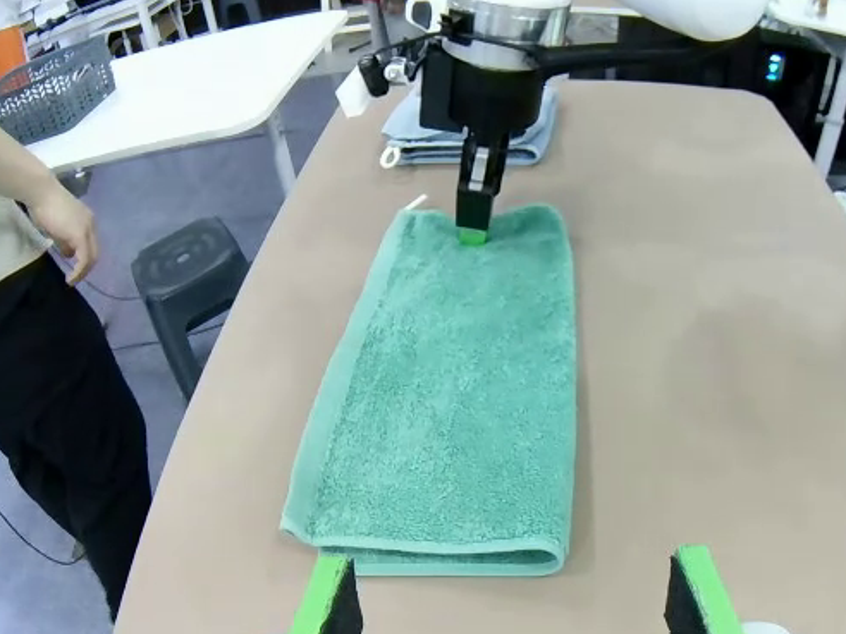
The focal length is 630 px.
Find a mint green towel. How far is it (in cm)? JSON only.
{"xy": [454, 394], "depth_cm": 43.3}
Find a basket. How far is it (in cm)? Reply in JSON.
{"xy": [42, 86], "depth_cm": 88.0}
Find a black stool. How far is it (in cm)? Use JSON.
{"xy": [196, 263], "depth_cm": 131.2}
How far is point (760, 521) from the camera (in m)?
0.37
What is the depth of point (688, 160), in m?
0.64
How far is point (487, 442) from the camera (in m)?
0.41
